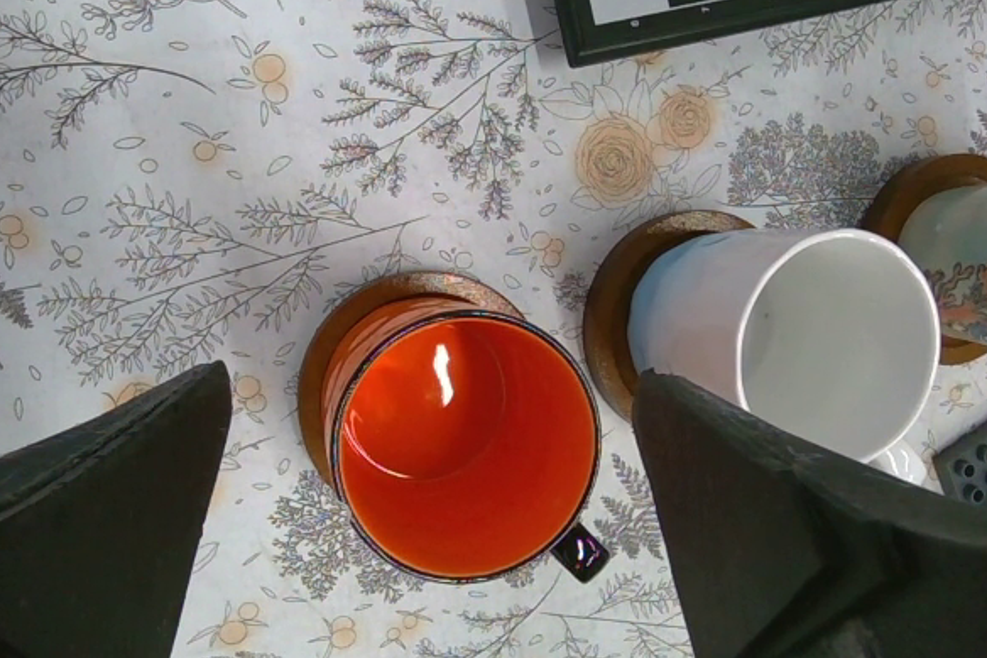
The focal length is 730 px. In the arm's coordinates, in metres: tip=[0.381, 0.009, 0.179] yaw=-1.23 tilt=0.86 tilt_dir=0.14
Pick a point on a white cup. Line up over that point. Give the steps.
White cup: at (786, 317)
Where the gripper would land: (380, 353)
Gap right in the picture ~ 0.198 m
Gap up in the picture ~ 0.006 m
Picture right, in the arm's axes = (cos(yaw), sin(yaw)) = (cos(-1.23), sin(-1.23)) = (0.334, -0.942)
Picture up, in the arm's axes = (-sin(yaw), cos(yaw)) = (0.942, 0.334)
Move = gap right * picture right + gap up * picture up = 0.198 * (0.334, -0.942) + 0.006 * (0.942, 0.334) = (0.072, -0.185) m
New position = tip + move = (0.381, 0.009) + (0.072, -0.185) = (0.453, -0.176) m
Length of the move = sqrt(0.072**2 + (-0.185)**2) = 0.199 m
Lined up before moving (within 0.02 m)? 0.199 >= 0.02, so no
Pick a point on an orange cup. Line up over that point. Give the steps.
Orange cup: at (458, 406)
Where the gripper would land: (380, 353)
Gap right in the picture ~ 0.046 m
Gap up in the picture ~ -0.032 m
Picture right, in the arm's axes = (cos(yaw), sin(yaw)) = (cos(-1.23), sin(-1.23)) = (0.334, -0.942)
Picture up, in the arm's axes = (-sin(yaw), cos(yaw)) = (0.942, 0.334)
Move = gap right * picture right + gap up * picture up = 0.046 * (0.334, -0.942) + (-0.032) * (0.942, 0.334) = (-0.015, -0.054) m
New position = tip + move = (0.381, 0.009) + (-0.015, -0.054) = (0.366, -0.045) m
Length of the move = sqrt((-0.015)**2 + (-0.054)**2) = 0.056 m
Lined up before moving (within 0.02 m)? 0.056 >= 0.02, so no
